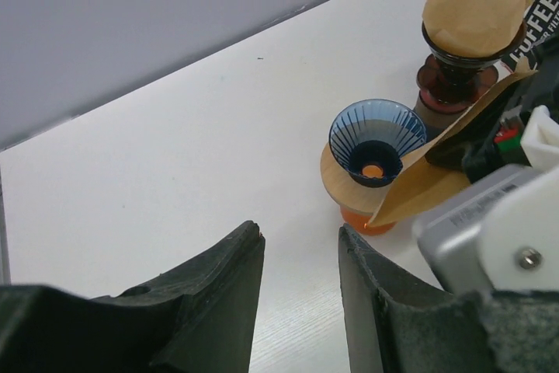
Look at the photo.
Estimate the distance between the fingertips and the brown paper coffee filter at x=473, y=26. about 31 centimeters
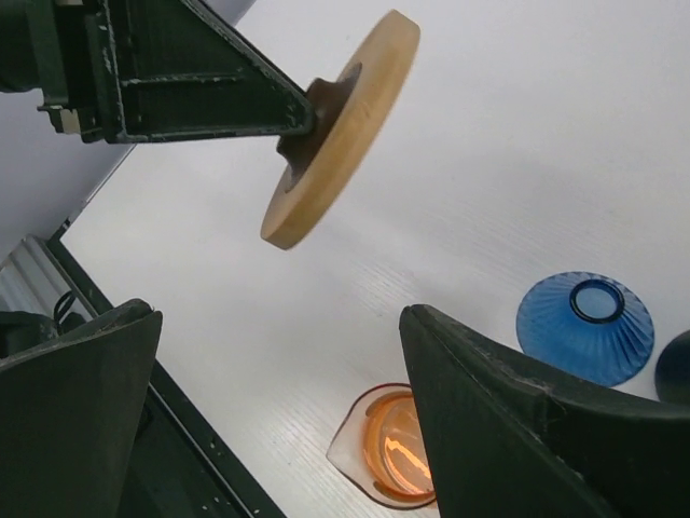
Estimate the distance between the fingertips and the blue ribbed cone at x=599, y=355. about 32 centimeters
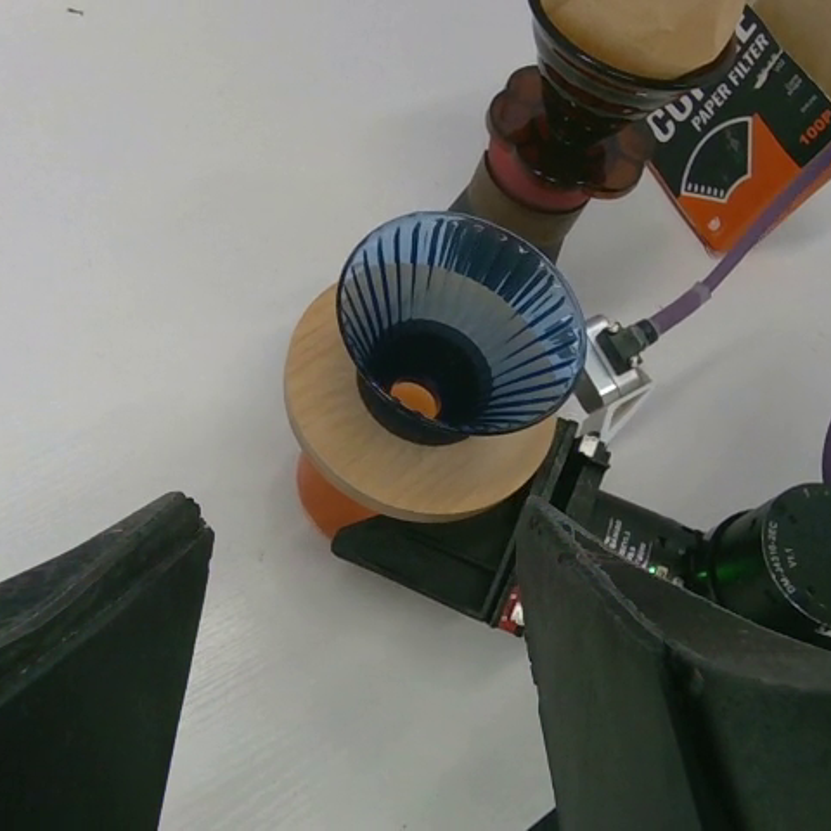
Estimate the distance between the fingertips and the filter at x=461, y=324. about 16 centimeters
